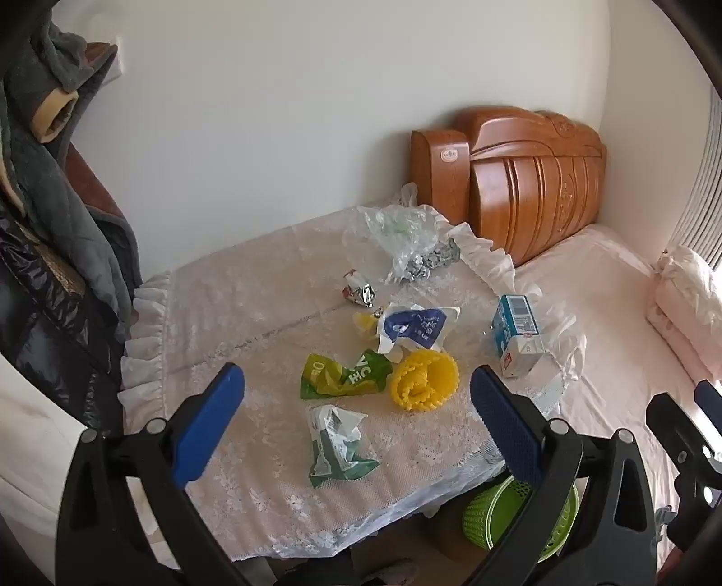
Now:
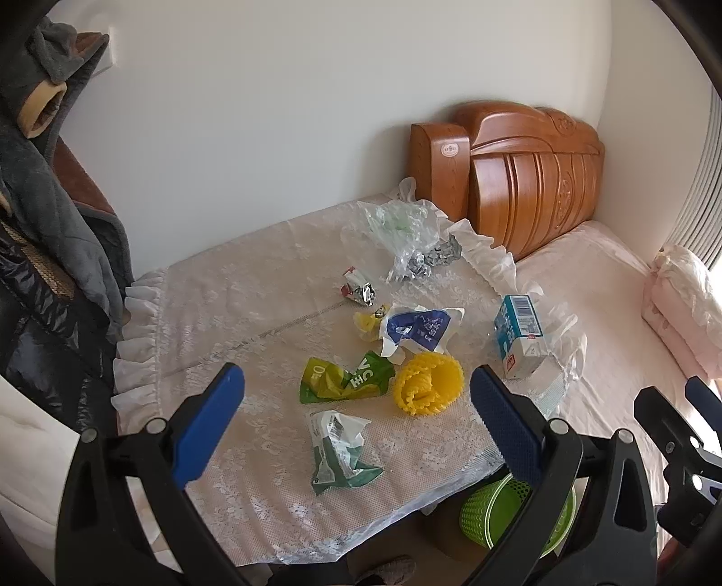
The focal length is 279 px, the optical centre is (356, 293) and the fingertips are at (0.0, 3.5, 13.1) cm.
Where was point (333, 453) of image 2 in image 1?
[329, 445]
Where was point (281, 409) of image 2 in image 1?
[282, 404]
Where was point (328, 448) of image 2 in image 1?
[325, 441]
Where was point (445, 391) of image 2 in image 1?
[440, 387]
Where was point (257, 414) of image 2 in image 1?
[258, 409]
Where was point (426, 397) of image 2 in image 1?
[422, 393]
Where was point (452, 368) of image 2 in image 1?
[447, 364]
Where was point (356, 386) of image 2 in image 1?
[354, 382]
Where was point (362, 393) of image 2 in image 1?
[360, 390]
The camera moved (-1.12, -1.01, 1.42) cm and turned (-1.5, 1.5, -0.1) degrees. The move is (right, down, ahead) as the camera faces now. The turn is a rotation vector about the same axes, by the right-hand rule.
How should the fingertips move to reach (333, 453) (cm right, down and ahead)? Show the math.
Same point in image 1: (329, 445)
Lens distortion: too large to triangulate
Depth by eye ~ 24.7 cm
Right of the camera ~ -2.4 cm
Down from the camera ~ 16.1 cm
From the fingertips = (right, down, depth) - fingertips = (-2.4, 16.1, 24.7) - (0.0, 3.5, 13.1) = (-2.4, 12.6, 11.6) cm
Would closing now pinch that exact spot? no
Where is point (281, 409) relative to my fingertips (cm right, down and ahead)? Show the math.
Same point in image 1: (282, 404)
Lens distortion: small
Corrected for the turn = (282, 404) rotated by (1.5, -1.5, 0.1) degrees = (275, 396)
Shift in y = 396 - 409 = -13 px
Pixels from centre = 396 - 293 = 103 px
Depth = (focal length * move down - pixels from centre * move ahead) / shift = (279 * (-1.01) - 103 * 1.42) / (-13) = (-281.79 - 146.26) / (-13) = -428.05 / (-13) = 32.9 cm
Right of the camera ~ -9.7 cm
Down from the camera ~ 14.9 cm
From the fingertips = (right, down, depth) - fingertips = (-9.7, 14.9, 32.9) - (0.0, 3.5, 13.1) = (-9.7, 11.4, 19.8) cm
Would closing now pinch that exact spot? no
